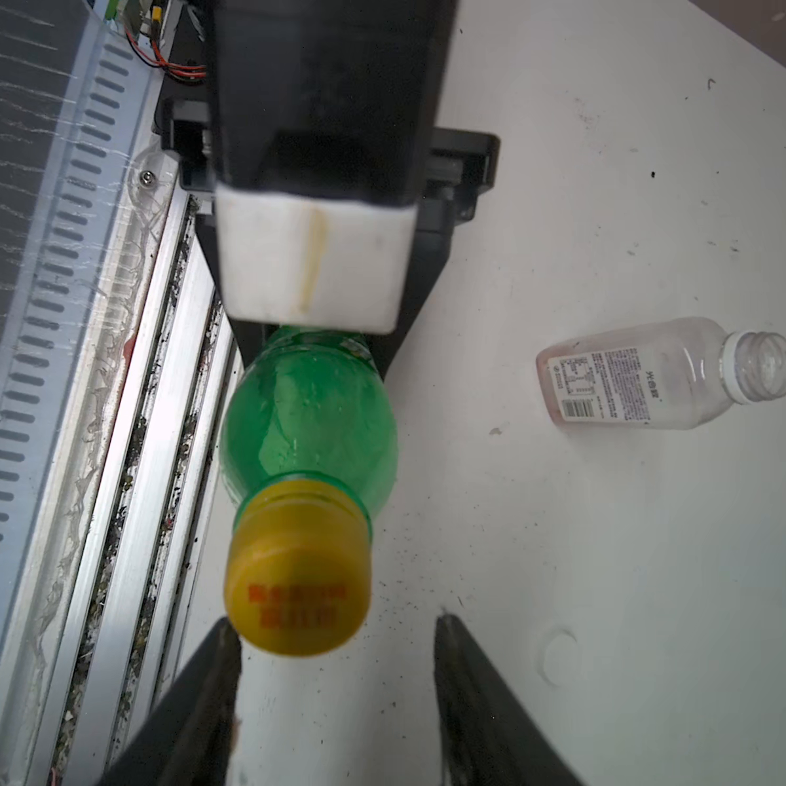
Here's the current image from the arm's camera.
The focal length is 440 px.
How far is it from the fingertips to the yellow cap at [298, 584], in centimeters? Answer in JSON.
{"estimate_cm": 2.2}
